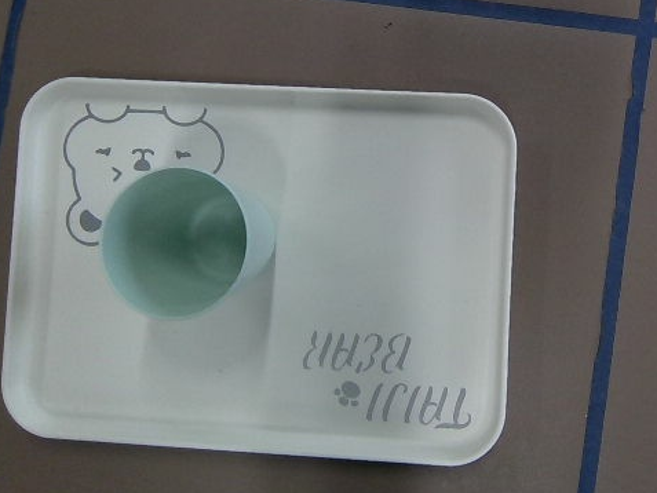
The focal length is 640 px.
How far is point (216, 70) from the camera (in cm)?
40.5
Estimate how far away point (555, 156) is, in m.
0.39
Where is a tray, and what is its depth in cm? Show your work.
Location: (397, 233)
Opposite edges: (11, 254), (510, 283)
Size in pixels = sqrt((510 - 11)^2 + (283 - 254)^2) = 500 px
True size ≈ 31.2 cm
Depth = focal length * true size / size in pixels = 640 * 31.2 / 500 = 39.9 cm
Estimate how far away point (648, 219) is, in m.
0.39
